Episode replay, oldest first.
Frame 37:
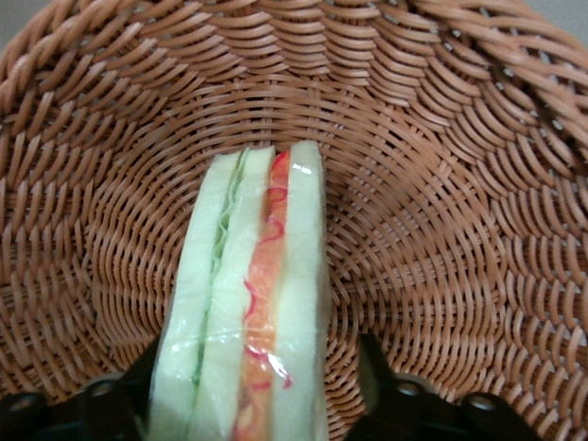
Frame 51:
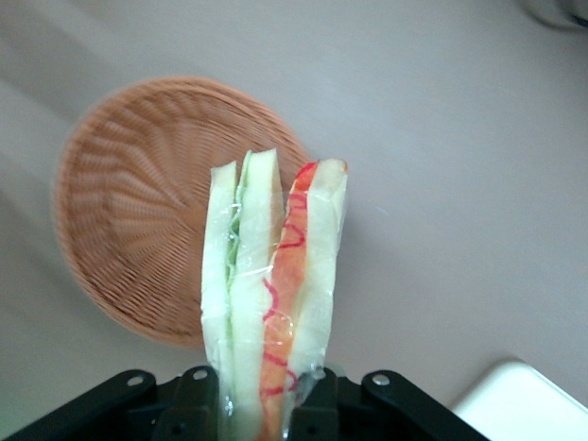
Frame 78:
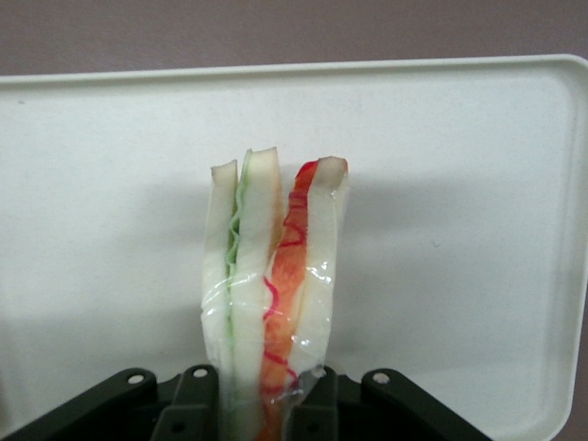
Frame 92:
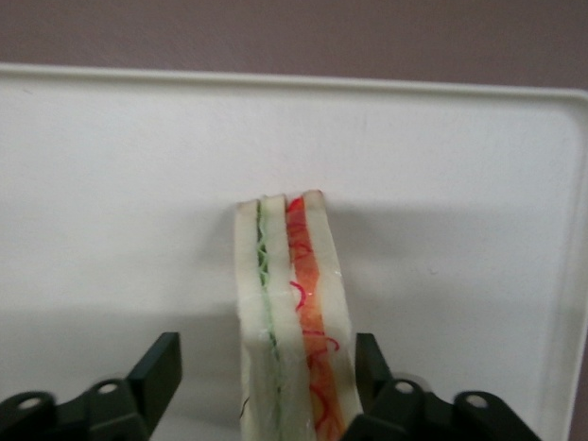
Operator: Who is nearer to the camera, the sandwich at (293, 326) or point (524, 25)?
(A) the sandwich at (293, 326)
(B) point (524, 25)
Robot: (A) the sandwich at (293, 326)
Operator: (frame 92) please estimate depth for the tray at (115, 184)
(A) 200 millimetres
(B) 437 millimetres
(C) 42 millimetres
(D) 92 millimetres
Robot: (A) 200 millimetres
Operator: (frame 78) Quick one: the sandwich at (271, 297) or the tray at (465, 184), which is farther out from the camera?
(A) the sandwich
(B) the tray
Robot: (B) the tray
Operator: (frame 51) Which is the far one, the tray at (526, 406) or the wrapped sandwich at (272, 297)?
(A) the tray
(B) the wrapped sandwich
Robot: (A) the tray
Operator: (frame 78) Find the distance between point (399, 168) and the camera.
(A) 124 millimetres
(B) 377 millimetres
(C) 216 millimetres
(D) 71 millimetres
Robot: (C) 216 millimetres
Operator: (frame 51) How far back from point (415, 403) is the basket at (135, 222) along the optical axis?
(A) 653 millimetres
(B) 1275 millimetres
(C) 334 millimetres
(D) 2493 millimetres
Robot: (C) 334 millimetres
